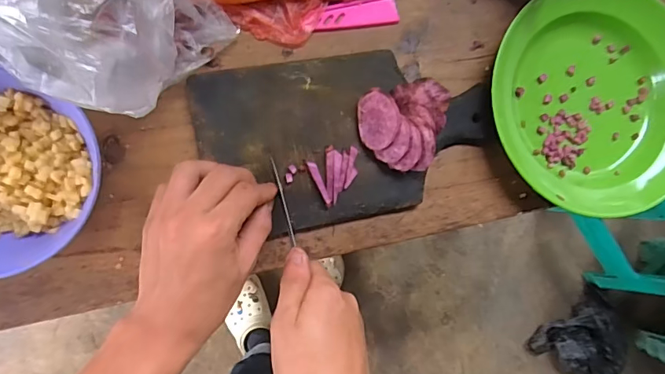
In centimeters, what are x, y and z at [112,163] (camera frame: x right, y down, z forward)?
(-18.1, -1.9, 37.1)

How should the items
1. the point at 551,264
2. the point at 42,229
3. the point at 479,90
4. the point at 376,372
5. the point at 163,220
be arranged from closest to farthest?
the point at 163,220
the point at 42,229
the point at 479,90
the point at 376,372
the point at 551,264

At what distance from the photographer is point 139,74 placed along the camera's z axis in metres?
0.250

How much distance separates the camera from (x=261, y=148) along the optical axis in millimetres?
376

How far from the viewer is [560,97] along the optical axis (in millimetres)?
444

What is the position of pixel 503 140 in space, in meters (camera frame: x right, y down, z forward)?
(0.150, -0.041, 0.395)

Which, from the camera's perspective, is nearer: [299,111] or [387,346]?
[299,111]

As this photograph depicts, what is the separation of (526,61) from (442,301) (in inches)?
40.44

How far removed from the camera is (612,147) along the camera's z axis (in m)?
0.452

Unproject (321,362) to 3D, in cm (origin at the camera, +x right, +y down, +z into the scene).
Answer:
(-0.8, 11.6, 29.7)

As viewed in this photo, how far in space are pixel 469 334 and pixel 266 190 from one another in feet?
3.928

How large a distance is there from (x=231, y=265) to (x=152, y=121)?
150mm

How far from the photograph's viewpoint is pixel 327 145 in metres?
0.388

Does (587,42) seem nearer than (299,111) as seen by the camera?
No

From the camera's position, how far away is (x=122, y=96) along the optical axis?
25.0cm

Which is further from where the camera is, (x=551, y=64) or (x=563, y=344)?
(x=563, y=344)

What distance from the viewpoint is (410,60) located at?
0.420 meters

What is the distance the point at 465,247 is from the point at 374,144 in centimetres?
106.3

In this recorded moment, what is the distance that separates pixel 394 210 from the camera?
39.8 centimetres

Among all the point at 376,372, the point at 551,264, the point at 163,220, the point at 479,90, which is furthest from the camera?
the point at 551,264

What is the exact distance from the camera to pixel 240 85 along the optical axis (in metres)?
0.374

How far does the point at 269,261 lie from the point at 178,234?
0.106m

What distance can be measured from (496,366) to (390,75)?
1.268 metres
